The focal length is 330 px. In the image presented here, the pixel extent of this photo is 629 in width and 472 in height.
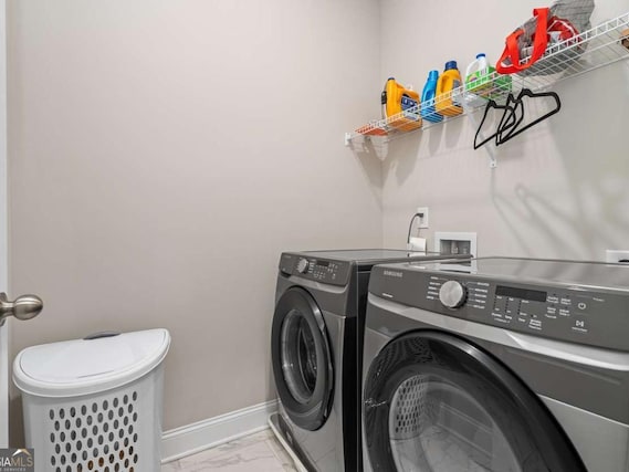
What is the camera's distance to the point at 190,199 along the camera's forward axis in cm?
157

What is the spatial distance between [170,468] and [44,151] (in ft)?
4.66

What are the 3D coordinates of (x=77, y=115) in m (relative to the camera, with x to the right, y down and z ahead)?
(-0.96, -0.49, 1.34)

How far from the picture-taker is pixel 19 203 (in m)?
1.24

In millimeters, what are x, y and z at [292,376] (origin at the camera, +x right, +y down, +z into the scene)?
(-100, 635, 1495)

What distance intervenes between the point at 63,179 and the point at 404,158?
5.54ft

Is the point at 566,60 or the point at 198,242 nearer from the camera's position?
the point at 566,60

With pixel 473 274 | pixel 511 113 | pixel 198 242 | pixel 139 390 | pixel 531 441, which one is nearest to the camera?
pixel 531 441

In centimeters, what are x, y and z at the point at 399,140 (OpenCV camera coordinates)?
(52, -58, 201)

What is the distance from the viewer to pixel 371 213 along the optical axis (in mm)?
2118

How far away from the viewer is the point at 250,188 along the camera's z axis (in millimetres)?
1718

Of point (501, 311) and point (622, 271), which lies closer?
point (501, 311)

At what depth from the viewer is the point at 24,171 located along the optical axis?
1.25m

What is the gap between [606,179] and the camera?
3.75ft

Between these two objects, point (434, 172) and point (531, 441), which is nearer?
point (531, 441)

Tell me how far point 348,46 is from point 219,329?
1.81 metres

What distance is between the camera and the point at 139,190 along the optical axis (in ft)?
4.79

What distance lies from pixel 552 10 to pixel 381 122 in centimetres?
82

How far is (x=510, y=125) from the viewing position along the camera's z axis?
1334 mm

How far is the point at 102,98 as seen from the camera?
139 centimetres

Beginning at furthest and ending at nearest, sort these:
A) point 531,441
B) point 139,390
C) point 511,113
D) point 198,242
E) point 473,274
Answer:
1. point 198,242
2. point 511,113
3. point 139,390
4. point 473,274
5. point 531,441

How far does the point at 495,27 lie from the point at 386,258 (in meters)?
1.14

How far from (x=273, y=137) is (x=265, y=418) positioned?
1496 millimetres
